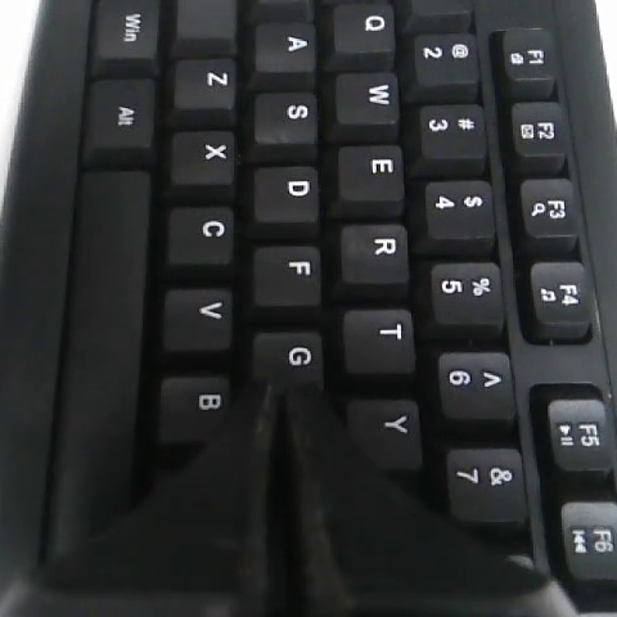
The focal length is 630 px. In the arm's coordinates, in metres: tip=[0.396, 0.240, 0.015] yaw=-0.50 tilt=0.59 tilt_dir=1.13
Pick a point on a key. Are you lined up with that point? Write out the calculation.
Key: at (120, 135)
Spot straight below the gripper: (280, 458)
Error right in the image ~ -0.038 m
Error up in the image ~ 0.072 m
Image right, in the arm's axes = (cos(yaw), sin(yaw)) = (cos(-0.50), sin(-0.50)) = (0.878, -0.479)
Image up, in the arm's axes = (-sin(yaw), cos(yaw)) = (0.479, 0.878)
Move = error right * image right + error up * image up = -0.038 * (0.878, -0.479) + 0.072 * (0.479, 0.878) = (0.001, 0.081) m
Target = tip + move = (0.396, 0.240) + (0.001, 0.081) = (0.397, 0.321) m
Length of the move = sqrt(0.001**2 + 0.081**2) = 0.081 m
Lined up (within 0.02 m)? 0.081 >= 0.02, so no
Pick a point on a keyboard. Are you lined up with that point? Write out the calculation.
Keyboard: at (359, 199)
Spot straight below the gripper: (280, 458)
Error right in the image ~ 0.016 m
Error up in the image ~ 0.056 m
Image right, in the arm's axes = (cos(yaw), sin(yaw)) = (cos(-0.50), sin(-0.50)) = (0.878, -0.479)
Image up, in the arm's axes = (-sin(yaw), cos(yaw)) = (0.479, 0.878)
Move = error right * image right + error up * image up = 0.016 * (0.878, -0.479) + 0.056 * (0.479, 0.878) = (0.041, 0.042) m
Target = tip + move = (0.396, 0.240) + (0.041, 0.042) = (0.437, 0.282) m
Length of the move = sqrt(0.041**2 + 0.042**2) = 0.059 m
Lined up (within 0.02 m)? 0.059 >= 0.02, so no
